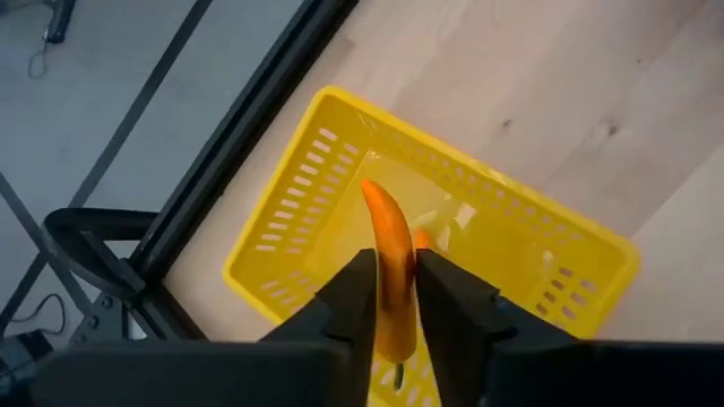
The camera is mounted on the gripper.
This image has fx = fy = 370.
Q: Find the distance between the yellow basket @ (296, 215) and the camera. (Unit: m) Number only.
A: 0.206
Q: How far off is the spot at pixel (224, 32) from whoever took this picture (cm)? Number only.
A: 128.1
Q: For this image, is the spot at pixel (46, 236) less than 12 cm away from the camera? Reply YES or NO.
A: NO
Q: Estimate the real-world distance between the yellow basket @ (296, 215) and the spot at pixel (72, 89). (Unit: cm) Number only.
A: 191.1
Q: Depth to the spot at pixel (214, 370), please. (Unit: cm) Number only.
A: 3.5
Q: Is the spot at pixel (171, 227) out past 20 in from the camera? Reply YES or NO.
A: NO
